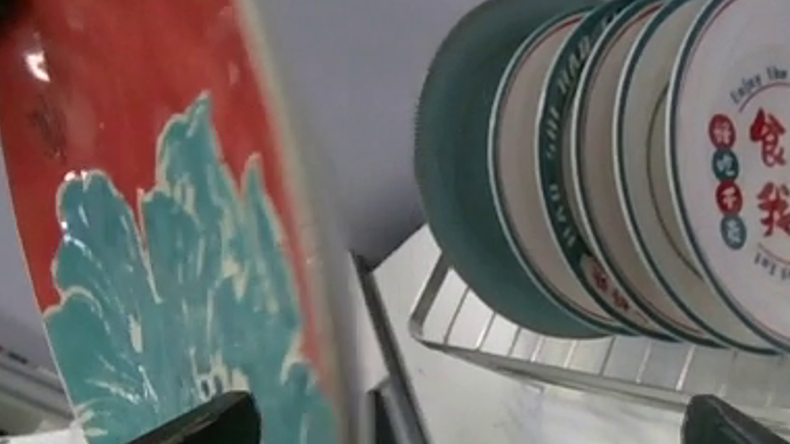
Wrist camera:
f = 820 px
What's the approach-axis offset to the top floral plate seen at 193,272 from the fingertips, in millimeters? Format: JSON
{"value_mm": 52}
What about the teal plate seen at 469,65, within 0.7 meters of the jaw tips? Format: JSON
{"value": true}
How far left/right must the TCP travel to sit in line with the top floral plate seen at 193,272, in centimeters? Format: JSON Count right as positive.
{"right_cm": -6.9}
